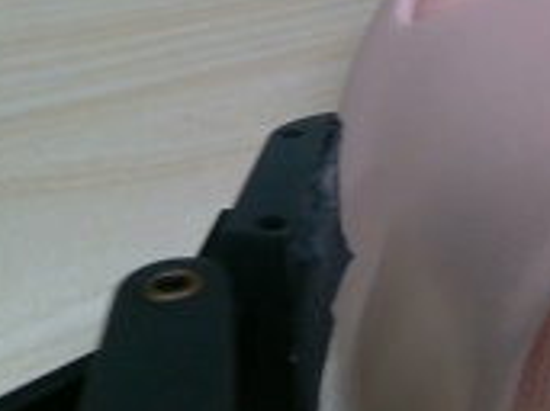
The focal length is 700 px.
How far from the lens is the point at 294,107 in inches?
7.17

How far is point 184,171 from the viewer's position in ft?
0.562

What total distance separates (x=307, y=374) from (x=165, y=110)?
0.381 feet

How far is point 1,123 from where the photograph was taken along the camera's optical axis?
18.7cm

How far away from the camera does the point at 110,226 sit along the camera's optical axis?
163 mm

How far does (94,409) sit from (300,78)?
0.140 m

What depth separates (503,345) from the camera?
0.233 feet

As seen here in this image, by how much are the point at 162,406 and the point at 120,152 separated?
12.5 cm

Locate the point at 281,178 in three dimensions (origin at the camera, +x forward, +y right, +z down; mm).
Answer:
(88, 1, -3)

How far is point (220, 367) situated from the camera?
62 millimetres

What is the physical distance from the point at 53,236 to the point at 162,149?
0.032 meters

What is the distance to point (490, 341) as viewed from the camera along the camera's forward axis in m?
0.072

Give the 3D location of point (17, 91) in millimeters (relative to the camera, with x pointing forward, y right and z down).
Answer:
(194, -65, -30)

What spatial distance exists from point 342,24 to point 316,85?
0.092 ft

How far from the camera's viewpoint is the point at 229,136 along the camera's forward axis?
0.581 ft

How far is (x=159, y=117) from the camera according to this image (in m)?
0.183

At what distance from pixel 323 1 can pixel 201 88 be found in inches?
1.99

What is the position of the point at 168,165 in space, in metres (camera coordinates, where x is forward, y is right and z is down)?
(0.173, -0.024, -0.010)
